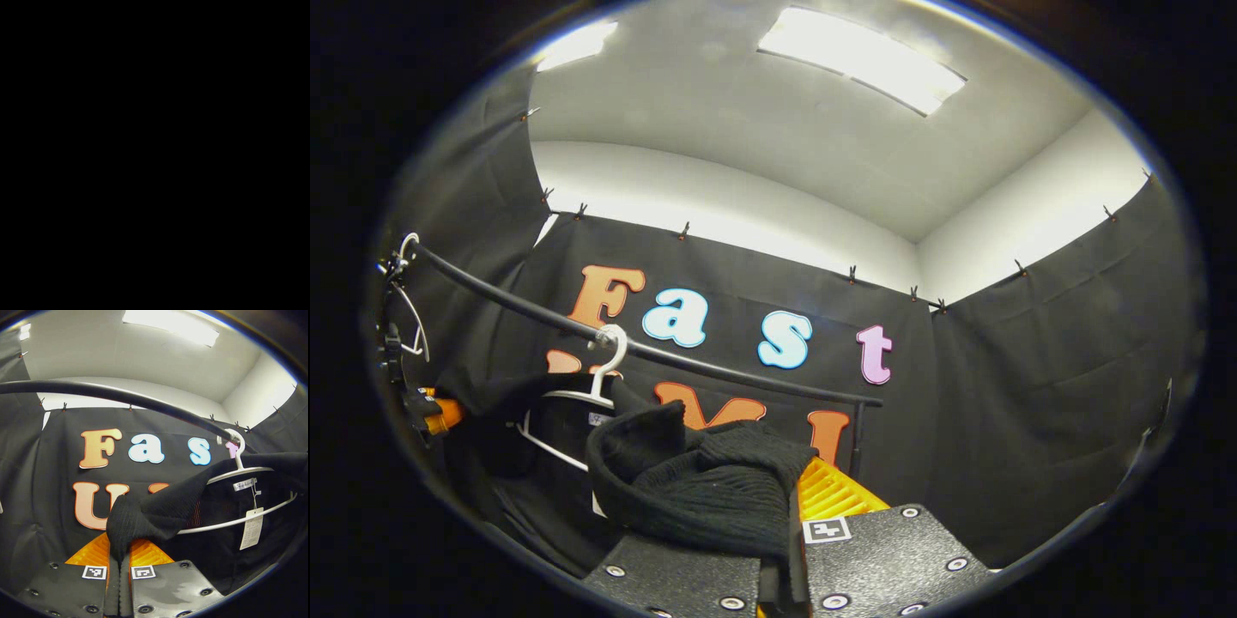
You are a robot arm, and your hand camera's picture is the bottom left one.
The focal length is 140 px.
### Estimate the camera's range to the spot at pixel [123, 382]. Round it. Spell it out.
One hundred sixty-four centimetres

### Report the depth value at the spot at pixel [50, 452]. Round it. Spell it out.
Seventy-four centimetres

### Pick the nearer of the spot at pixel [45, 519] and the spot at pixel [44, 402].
The spot at pixel [45, 519]

